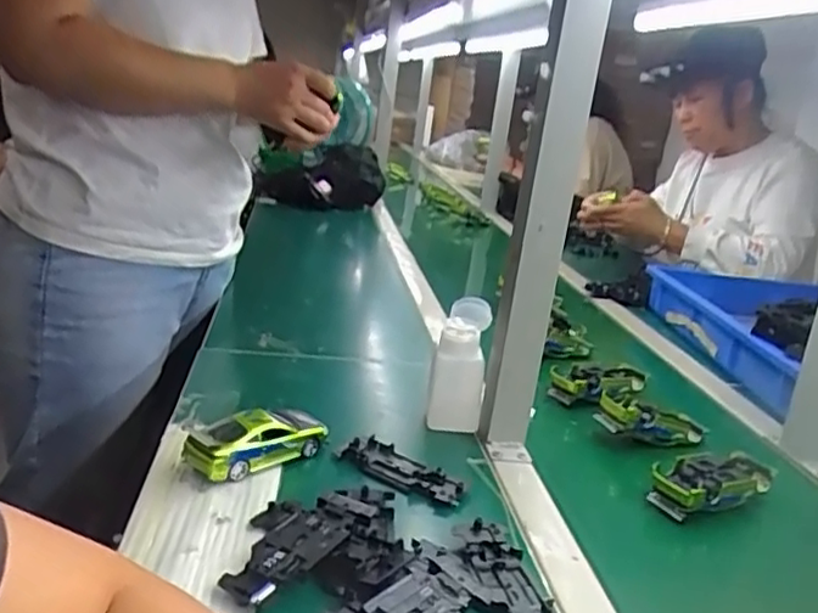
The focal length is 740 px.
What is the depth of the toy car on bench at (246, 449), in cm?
65.1
